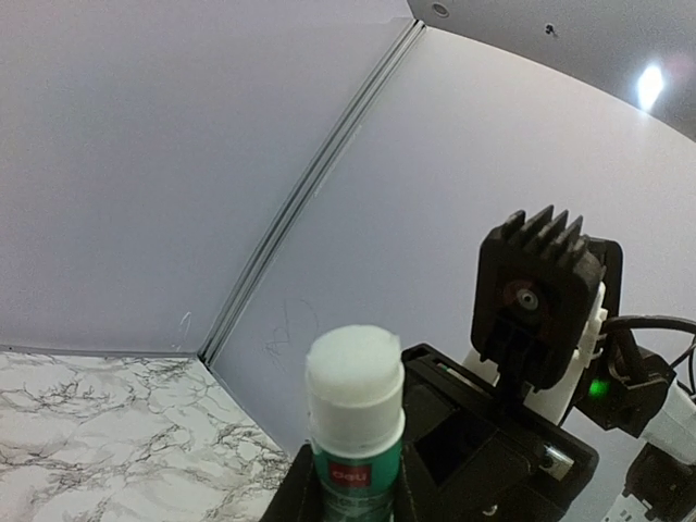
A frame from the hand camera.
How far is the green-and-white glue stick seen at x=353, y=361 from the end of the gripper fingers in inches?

2.0 in.

